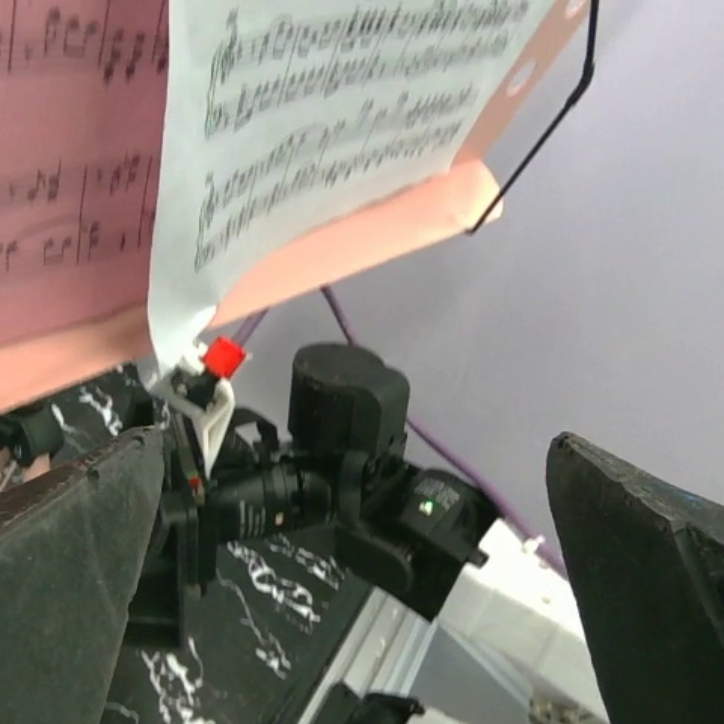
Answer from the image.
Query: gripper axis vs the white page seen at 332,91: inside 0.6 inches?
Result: No.
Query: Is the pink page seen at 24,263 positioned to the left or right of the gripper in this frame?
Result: In the photo, the pink page seen at 24,263 is found to the left of the gripper.
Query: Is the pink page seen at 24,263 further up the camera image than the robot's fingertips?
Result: Yes.
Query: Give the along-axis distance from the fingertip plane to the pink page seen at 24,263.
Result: Moving straight along its axis, the tool tip reaches the level of the pink page seen at 24,263 after 3.3 centimetres.
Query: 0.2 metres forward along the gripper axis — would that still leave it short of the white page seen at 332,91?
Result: No.
